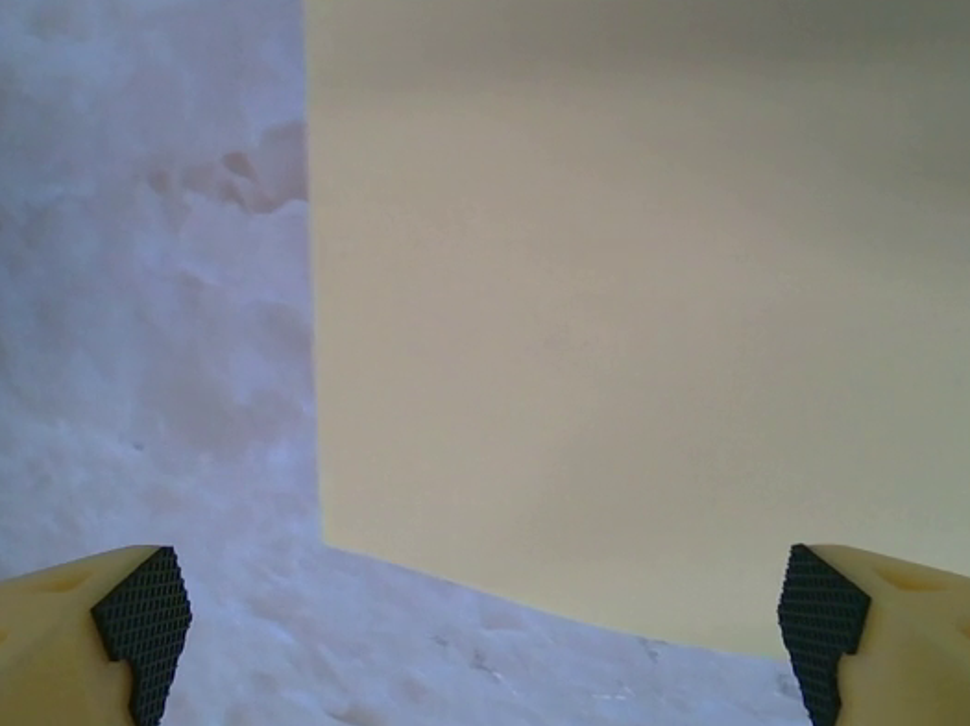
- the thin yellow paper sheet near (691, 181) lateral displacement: Right: 2.0in.
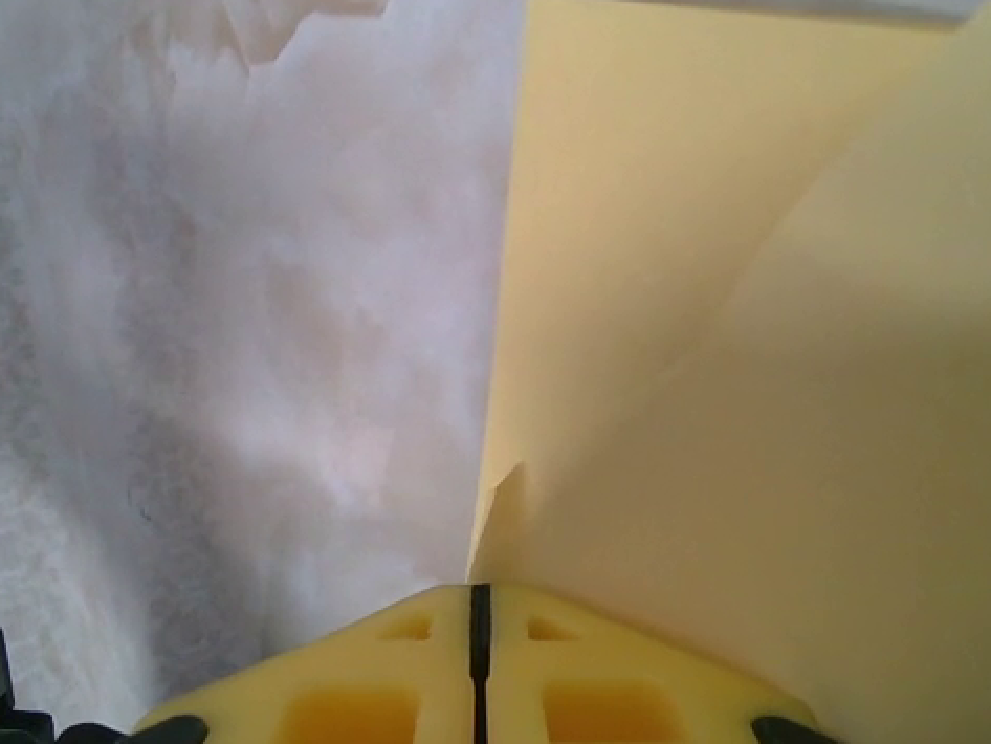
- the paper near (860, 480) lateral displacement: Right: 1.1in.
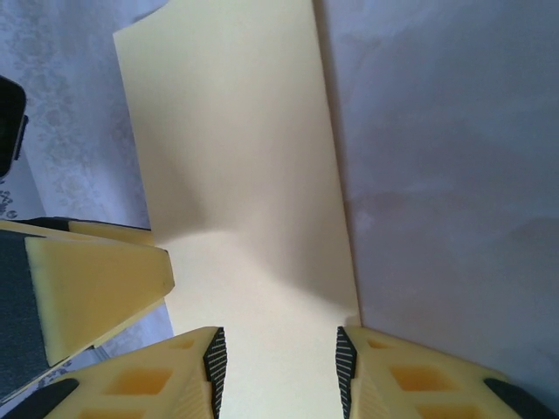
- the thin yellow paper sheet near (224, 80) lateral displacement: Left: 0.7in.
